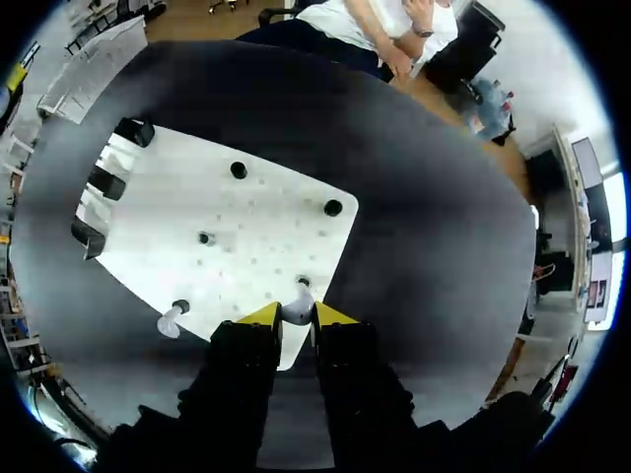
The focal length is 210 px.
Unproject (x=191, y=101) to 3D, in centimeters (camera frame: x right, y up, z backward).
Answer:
(-12.7, 14.6, -17.8)

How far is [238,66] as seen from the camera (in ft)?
0.627

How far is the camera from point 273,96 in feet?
0.609

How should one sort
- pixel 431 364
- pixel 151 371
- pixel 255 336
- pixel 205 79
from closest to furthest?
pixel 255 336
pixel 151 371
pixel 431 364
pixel 205 79

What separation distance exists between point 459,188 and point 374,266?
0.149m

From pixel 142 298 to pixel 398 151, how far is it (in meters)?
0.286

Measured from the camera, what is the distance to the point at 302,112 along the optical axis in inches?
7.27

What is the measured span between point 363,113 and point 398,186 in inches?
3.46

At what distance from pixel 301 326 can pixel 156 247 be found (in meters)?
0.138

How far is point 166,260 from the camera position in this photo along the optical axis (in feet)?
0.481

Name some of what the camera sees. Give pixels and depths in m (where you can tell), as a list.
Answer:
- white earbud (297, 308)
- dark peg (304, 281): 0.152 m

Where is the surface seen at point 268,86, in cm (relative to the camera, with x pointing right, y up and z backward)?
(-3.9, 15.8, -18.8)

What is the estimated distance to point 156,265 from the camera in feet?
0.475

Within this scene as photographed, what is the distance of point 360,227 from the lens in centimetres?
17.2

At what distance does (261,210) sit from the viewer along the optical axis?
160mm

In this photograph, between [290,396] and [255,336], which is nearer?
[255,336]

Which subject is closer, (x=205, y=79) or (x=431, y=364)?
(x=431, y=364)

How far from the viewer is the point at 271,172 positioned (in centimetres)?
16.5
